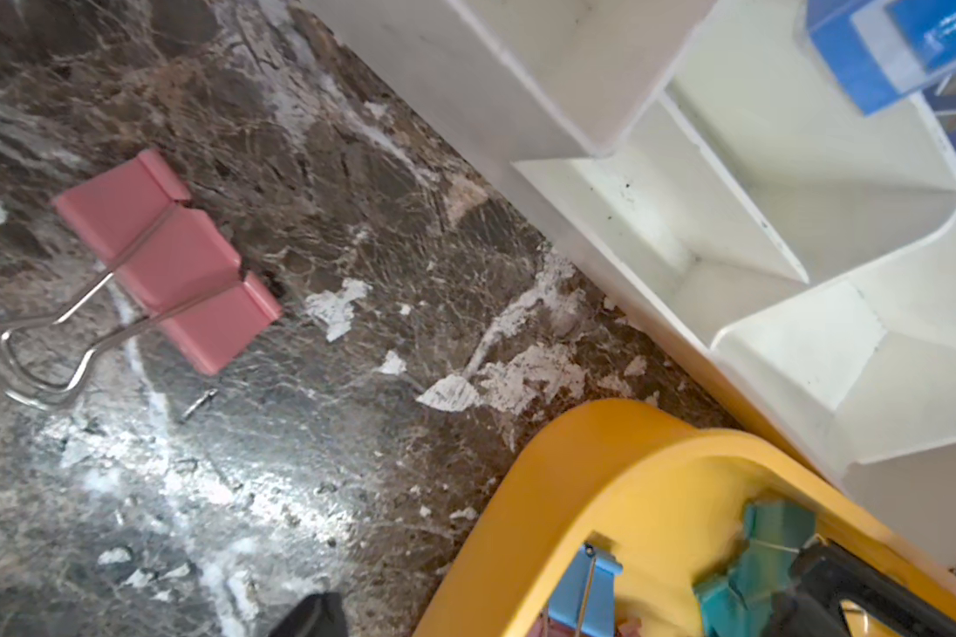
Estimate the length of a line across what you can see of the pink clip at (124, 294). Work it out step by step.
True size ≈ 6.6 cm
Endpoints: (4, 389), (214, 224)
Apparent size = √((214 − 4)² + (389 − 224)²) = 267 px
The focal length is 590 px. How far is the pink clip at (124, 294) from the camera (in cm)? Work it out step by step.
Distance = focal length × true size / apparent size = 590 × 6.6 / 267 = 14.6 cm
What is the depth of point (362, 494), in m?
0.189
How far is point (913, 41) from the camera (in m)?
0.088
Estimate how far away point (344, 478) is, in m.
0.186
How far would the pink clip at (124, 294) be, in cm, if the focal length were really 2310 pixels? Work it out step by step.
Distance = focal length × true size / apparent size = 2310 × 6.6 / 267 = 57.1 cm
